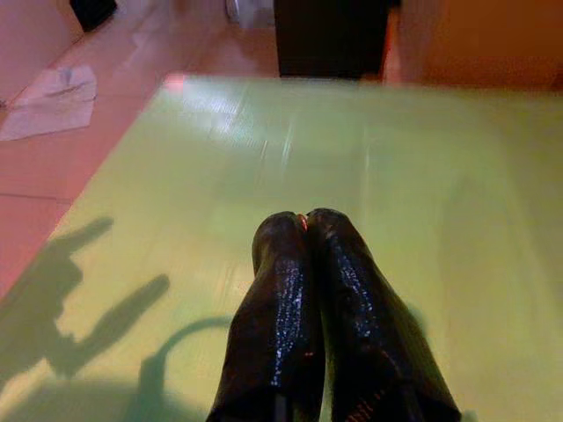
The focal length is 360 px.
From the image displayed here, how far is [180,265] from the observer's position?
0.253 m

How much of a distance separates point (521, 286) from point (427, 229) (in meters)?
0.068

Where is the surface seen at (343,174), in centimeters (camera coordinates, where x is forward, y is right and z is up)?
(30.8, 5.2, 2.9)

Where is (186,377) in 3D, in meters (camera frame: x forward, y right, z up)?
(0.204, -0.056, -0.097)

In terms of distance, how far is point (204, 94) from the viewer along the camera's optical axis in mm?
400

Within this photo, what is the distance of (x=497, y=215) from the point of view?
0.273 metres

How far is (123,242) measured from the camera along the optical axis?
268 millimetres

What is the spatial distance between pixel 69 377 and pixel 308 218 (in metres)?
0.197

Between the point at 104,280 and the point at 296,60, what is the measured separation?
2.433 ft

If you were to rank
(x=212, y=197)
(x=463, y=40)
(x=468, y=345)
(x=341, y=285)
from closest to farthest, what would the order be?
(x=341, y=285) < (x=468, y=345) < (x=212, y=197) < (x=463, y=40)

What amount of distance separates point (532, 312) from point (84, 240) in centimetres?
31.4

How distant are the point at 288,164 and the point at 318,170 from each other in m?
0.027

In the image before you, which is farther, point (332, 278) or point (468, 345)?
point (468, 345)

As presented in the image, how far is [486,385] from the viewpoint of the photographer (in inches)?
7.74

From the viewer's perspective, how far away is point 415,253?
9.97 inches

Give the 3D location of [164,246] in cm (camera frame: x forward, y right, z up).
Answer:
(26.5, -8.8, -2.9)

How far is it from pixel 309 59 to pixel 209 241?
0.698m

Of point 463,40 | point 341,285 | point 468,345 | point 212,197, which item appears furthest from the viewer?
point 463,40

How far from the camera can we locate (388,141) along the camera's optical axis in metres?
0.334

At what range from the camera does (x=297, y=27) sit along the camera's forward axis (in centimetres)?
79.9

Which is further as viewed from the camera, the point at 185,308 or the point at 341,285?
the point at 185,308

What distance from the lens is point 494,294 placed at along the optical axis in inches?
9.09

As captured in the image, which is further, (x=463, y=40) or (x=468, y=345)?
(x=463, y=40)
